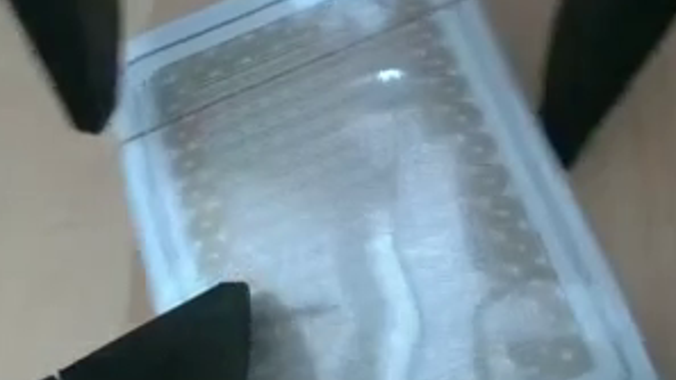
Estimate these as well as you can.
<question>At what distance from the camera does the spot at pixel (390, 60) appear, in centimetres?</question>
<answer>around 13.1 cm</answer>
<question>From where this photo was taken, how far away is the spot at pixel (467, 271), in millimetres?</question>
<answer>around 117 mm</answer>
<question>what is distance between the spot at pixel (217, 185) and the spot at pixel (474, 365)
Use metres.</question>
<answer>around 0.054 m</answer>
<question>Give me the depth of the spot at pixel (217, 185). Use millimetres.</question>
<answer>around 132 mm</answer>
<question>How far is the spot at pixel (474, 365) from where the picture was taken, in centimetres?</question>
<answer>around 11.3 cm</answer>
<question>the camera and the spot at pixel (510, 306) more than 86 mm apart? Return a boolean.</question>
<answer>true</answer>
